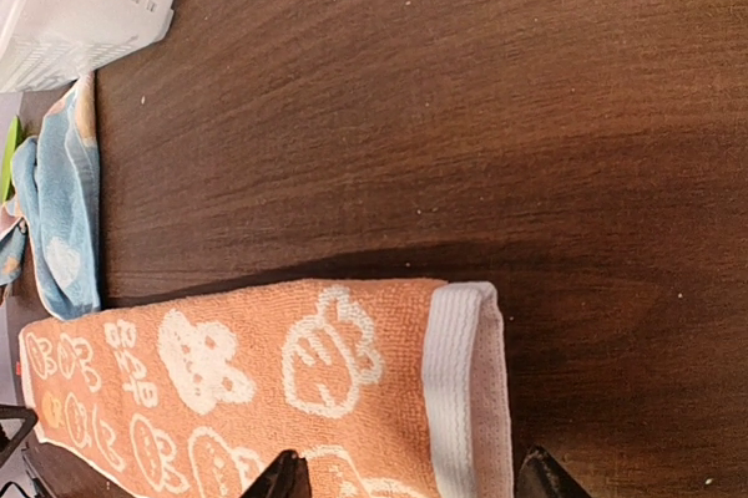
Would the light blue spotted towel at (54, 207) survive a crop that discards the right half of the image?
Yes
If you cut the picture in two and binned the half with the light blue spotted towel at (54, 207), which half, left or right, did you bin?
Left
